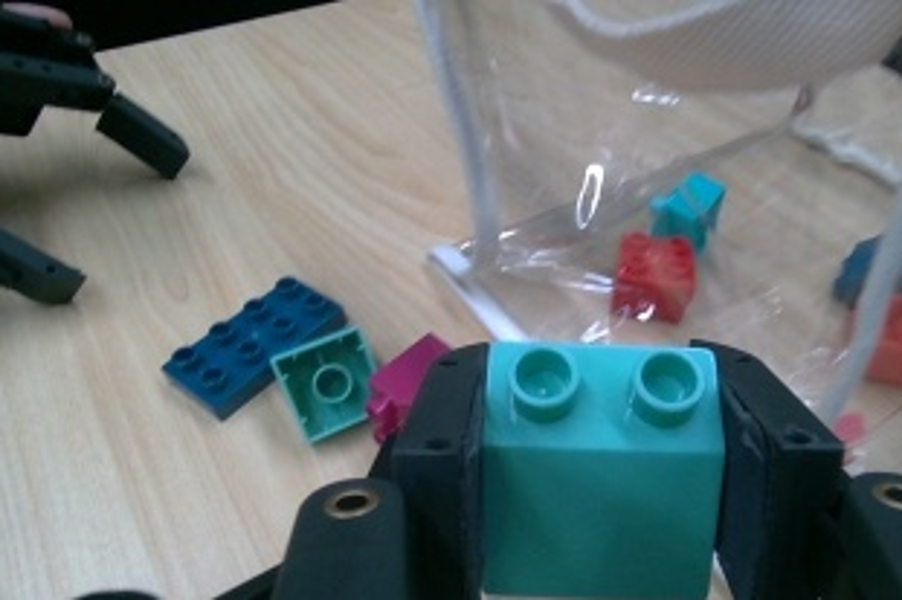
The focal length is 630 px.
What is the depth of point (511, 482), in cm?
8.3
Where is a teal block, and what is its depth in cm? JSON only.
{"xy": [601, 413], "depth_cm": 8.4}
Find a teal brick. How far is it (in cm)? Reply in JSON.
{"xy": [685, 210], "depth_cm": 27.5}
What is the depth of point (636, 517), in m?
0.08
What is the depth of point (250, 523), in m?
0.20
